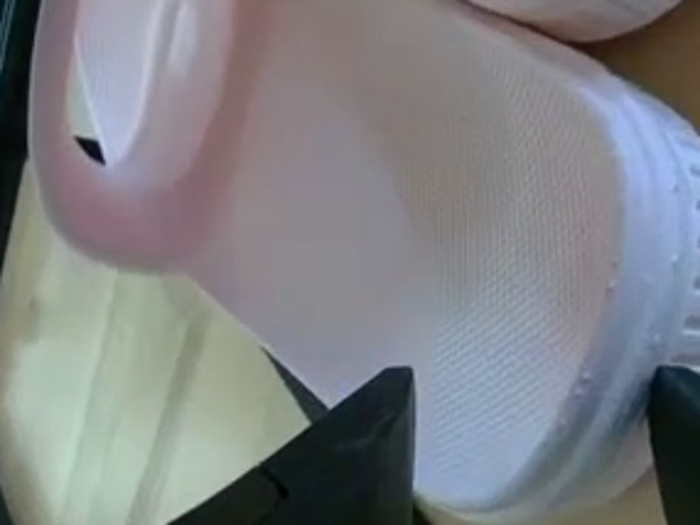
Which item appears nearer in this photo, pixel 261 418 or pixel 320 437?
pixel 320 437

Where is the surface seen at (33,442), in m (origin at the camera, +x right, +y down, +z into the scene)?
(-0.145, 0.083, 0.384)

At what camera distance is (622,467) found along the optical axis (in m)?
0.118

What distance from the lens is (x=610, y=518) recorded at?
13.4 centimetres

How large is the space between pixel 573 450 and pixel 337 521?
0.058m

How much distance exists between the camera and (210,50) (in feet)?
0.659

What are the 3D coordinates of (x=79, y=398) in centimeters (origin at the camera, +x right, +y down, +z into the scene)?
(-11.1, 5.7, 34.3)

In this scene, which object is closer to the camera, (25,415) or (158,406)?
(158,406)

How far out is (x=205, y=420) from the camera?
256mm

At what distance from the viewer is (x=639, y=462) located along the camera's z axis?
0.389 feet

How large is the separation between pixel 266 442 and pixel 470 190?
0.384 feet

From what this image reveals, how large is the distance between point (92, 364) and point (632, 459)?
0.265m

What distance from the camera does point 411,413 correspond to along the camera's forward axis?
0.099 m

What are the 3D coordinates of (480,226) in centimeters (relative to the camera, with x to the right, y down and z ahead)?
(2.2, -0.6, 13.4)

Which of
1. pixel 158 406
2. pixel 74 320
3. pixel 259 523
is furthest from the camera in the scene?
pixel 74 320

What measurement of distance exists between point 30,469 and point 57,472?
0.119 feet

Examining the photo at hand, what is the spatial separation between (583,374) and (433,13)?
7.3cm

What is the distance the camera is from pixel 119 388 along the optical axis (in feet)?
1.024

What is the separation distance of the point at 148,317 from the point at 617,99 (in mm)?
219

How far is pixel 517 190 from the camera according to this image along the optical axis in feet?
0.418

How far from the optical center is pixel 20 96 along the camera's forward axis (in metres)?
0.430

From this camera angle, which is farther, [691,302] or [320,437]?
[691,302]

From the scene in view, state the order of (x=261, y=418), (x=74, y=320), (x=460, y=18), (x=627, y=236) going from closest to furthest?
(x=627, y=236) → (x=460, y=18) → (x=261, y=418) → (x=74, y=320)
